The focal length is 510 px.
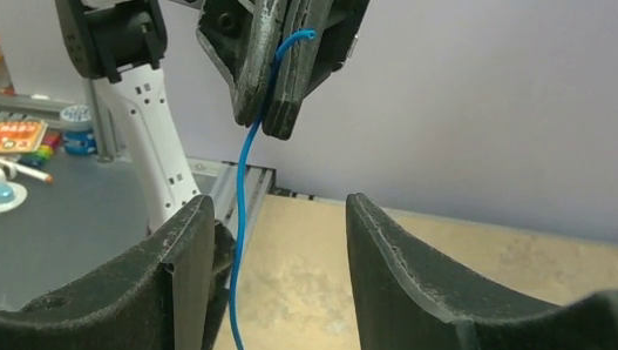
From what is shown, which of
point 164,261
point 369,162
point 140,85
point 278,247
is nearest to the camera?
point 164,261

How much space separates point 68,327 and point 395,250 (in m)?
0.065

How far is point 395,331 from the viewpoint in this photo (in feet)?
0.268

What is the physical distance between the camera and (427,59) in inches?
28.69

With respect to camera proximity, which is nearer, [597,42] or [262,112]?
[262,112]

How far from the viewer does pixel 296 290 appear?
71.7 cm

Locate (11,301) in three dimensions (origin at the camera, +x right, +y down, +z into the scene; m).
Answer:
(-0.396, 0.168, 0.662)

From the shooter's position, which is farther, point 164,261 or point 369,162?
point 369,162

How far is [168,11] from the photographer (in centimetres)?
74.4

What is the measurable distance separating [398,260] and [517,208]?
84.6 centimetres

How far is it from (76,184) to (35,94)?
0.275 metres

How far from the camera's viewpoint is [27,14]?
879 mm

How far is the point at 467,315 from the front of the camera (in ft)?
0.213

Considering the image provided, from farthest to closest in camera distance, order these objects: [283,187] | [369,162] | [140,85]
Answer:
1. [283,187]
2. [369,162]
3. [140,85]

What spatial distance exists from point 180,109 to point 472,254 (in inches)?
20.70

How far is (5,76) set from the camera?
3.783 ft

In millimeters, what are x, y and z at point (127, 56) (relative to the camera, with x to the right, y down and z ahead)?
(-185, -119, 503)

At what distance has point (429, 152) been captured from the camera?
828mm

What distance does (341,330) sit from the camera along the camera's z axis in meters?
0.674

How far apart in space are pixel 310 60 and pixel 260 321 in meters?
0.590

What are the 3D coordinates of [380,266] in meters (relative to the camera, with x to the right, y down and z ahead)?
(0.013, 0.016, 0.094)

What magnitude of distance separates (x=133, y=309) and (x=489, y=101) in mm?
754

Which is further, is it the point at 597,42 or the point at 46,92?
the point at 46,92
